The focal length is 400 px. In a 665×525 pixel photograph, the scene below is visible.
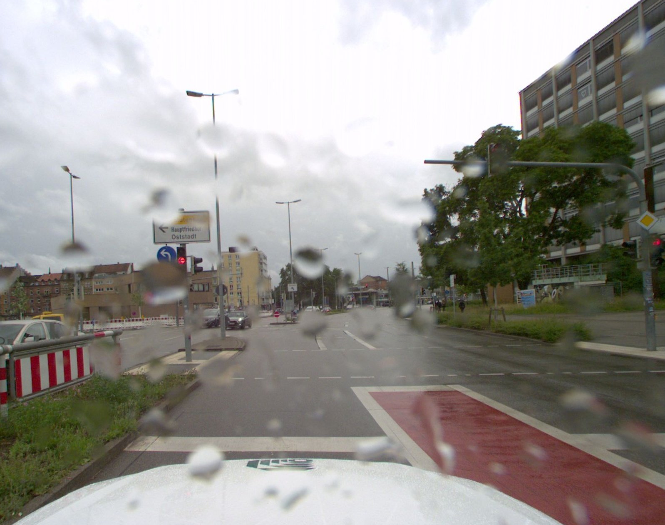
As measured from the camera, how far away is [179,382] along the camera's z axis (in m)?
6.75

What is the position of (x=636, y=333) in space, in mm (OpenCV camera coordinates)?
(11167, 2715, 16739)

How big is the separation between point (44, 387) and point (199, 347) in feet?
31.4

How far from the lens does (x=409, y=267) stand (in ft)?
175

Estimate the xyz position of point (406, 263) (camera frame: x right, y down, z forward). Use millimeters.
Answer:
(8826, 355, 52875)

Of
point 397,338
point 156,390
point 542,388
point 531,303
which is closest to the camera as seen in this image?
point 156,390

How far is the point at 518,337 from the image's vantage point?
58.4 feet

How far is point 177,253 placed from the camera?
11.7 meters

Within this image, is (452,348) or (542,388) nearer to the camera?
(542,388)

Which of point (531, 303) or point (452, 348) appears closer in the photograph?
point (452, 348)

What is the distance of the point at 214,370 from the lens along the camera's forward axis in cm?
962

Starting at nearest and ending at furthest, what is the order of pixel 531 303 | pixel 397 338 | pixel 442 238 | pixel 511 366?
pixel 511 366
pixel 397 338
pixel 531 303
pixel 442 238

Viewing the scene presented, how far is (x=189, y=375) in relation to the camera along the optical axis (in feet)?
26.8

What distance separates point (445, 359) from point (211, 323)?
2651 centimetres

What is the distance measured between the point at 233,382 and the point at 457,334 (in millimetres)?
15216

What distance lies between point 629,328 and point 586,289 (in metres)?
17.0

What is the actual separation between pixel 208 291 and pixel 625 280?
5129 cm

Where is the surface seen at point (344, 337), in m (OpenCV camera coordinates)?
(0.52, 3.82, 20.86)

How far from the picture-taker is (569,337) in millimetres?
15722

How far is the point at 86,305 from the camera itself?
48667 mm

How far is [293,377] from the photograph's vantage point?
346 inches

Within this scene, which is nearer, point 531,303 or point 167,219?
point 167,219

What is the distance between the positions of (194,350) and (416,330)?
14.6 metres
